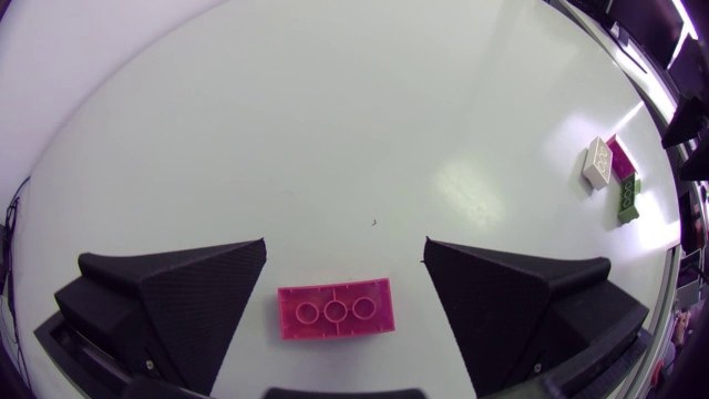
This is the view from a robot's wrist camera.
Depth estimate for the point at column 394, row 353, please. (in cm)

13.1 centimetres

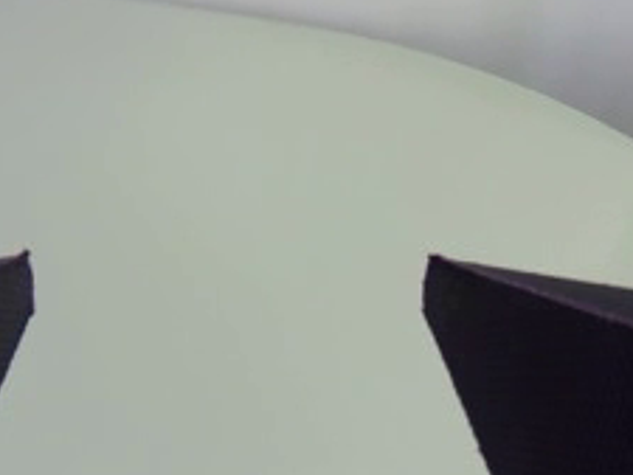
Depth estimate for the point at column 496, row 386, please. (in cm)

9.3 centimetres

